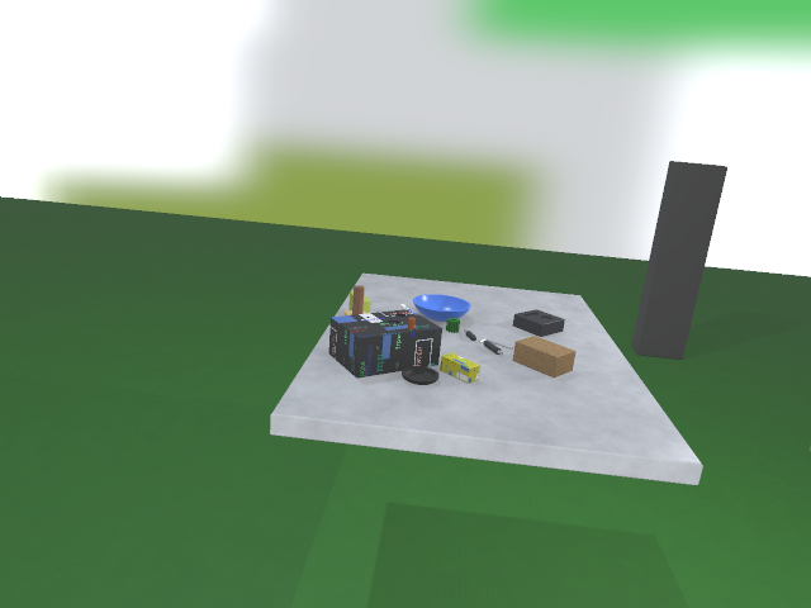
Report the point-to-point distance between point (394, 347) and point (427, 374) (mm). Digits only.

63

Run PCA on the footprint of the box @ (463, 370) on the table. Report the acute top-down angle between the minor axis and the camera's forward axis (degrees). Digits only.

48

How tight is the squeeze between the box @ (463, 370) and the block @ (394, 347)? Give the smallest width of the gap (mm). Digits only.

16

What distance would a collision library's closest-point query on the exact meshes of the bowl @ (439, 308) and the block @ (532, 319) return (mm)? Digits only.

83

